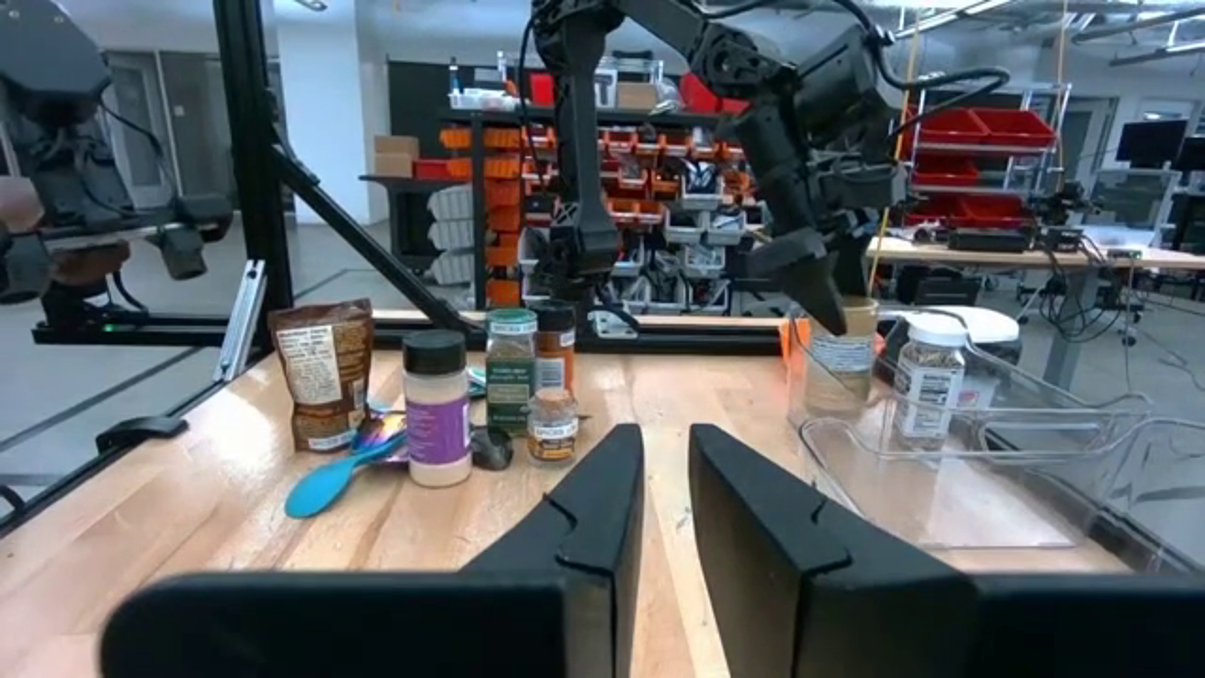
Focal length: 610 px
Would a 8 centimetres gap between the fingers be wide enough for the small spice jar near (554, 405)?
A) No
B) Yes
B
Going from the small spice jar near (554, 405) to the black lid near (433, 349), what are the camera-frame left/right, up/down and forward/back distances?
A) left by 7.8 centimetres, down by 4.4 centimetres and back by 5.4 centimetres
B) left by 7.8 centimetres, up by 4.4 centimetres and back by 5.4 centimetres
C) right by 7.8 centimetres, up by 4.4 centimetres and back by 5.4 centimetres
D) right by 7.8 centimetres, down by 4.4 centimetres and back by 5.4 centimetres
B
